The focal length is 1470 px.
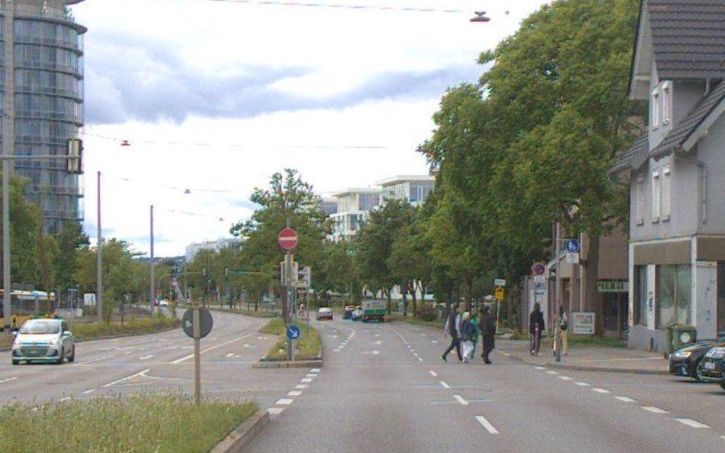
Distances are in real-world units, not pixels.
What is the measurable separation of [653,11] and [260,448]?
115ft

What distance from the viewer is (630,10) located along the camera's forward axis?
61.5 meters

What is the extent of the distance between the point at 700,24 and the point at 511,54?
1642cm

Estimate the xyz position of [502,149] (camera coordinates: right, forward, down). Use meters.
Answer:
(5.82, 60.89, -3.04)

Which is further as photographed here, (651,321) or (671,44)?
(651,321)

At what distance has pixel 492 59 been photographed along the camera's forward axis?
65.5 metres

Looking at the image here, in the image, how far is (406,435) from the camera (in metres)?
18.3

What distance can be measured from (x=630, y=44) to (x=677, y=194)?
15369 millimetres

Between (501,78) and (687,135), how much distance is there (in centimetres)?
1973

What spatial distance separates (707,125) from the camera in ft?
141

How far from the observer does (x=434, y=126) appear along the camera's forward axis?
64375 mm

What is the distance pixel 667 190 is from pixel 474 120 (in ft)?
48.0

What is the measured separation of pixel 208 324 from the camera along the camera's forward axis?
64.7ft

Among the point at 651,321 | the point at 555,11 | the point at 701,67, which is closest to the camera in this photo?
the point at 701,67

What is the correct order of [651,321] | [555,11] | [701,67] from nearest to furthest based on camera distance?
[701,67]
[651,321]
[555,11]

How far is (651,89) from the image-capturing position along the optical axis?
51.1 m

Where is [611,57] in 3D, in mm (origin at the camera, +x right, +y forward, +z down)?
(10220, 60150, -6571)

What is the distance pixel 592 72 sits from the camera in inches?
2365

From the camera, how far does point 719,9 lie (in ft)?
159

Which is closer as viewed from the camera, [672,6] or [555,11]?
[672,6]

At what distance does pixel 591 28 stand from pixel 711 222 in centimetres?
1917

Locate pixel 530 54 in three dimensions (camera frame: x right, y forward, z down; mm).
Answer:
(7107, 62250, -6898)
